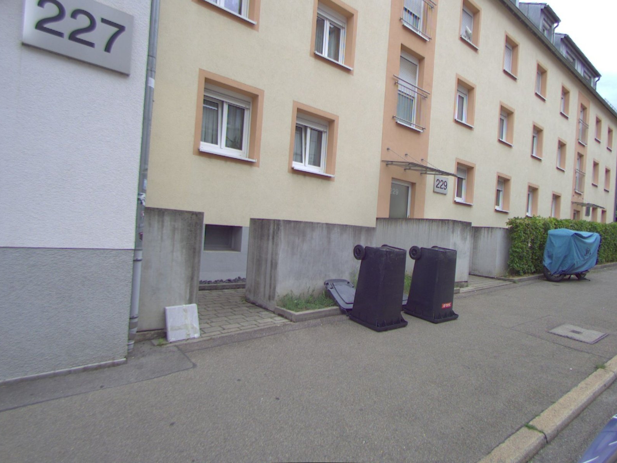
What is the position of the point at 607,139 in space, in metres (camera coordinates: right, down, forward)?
(18.67, -5.54, 23.38)

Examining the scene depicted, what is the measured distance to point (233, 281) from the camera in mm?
7279

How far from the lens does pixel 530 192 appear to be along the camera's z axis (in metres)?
16.5

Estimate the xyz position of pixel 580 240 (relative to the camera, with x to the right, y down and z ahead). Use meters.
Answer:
(7.02, 0.22, 9.71)

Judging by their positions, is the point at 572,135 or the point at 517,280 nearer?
the point at 517,280

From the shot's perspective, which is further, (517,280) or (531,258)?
(531,258)

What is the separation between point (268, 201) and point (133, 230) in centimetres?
456

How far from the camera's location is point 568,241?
9.70m

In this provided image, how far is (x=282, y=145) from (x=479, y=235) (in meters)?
5.71

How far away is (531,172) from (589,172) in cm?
812

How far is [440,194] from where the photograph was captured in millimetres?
11999

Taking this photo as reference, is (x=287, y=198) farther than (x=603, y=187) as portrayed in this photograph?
No

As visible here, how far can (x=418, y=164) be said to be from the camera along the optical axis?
9.43 meters

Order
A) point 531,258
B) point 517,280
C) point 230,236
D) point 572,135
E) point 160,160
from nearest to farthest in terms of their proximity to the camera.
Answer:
point 160,160, point 230,236, point 517,280, point 531,258, point 572,135

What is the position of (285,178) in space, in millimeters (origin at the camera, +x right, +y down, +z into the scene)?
(-492, -1094, 8234)

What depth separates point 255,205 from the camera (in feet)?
25.5

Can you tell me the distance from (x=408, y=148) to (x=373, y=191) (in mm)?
1883

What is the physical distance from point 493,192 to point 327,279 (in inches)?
428

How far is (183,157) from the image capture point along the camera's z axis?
682 centimetres

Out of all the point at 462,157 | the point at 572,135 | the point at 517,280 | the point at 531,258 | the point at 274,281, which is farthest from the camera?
the point at 572,135

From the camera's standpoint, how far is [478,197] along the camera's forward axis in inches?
532

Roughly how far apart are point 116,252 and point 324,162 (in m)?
6.42

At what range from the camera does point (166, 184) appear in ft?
21.9
